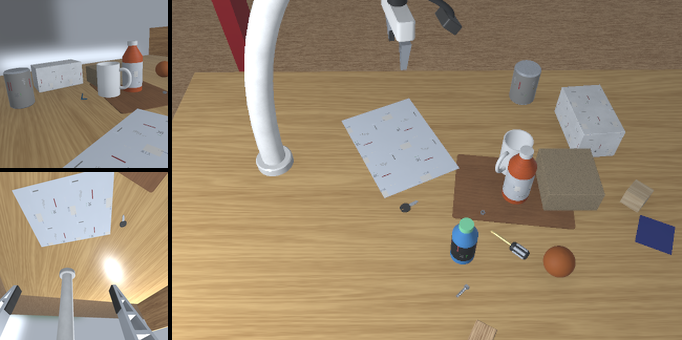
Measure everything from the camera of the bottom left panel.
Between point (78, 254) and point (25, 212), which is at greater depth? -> Point (78, 254).
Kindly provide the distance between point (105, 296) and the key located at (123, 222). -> 619 millimeters.
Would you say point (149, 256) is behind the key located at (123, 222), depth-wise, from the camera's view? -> Yep.
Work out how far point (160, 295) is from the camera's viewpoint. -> 786 millimeters.
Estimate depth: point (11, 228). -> 330 millimeters.
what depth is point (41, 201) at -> 287 millimeters.
